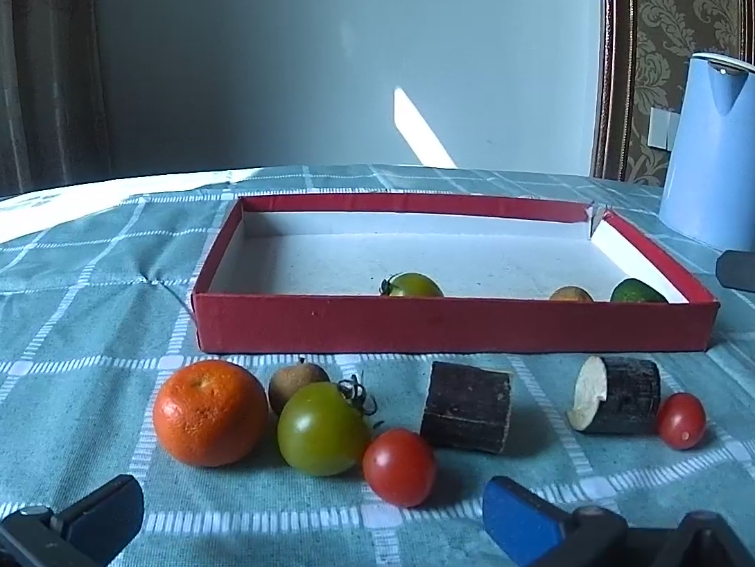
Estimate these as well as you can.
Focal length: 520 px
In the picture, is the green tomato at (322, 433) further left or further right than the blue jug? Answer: Left.
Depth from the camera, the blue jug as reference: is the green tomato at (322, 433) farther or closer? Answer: Closer.
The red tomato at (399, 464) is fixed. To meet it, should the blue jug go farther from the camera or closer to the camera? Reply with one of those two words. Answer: Closer.
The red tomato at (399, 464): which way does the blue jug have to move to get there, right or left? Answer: Left.
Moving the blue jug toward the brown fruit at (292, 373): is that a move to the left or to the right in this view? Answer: Left.
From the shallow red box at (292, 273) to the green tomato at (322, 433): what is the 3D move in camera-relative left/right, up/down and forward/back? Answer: 0.7in to the right, 3.2in down, 6.8in back.
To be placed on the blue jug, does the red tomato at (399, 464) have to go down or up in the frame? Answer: Up.
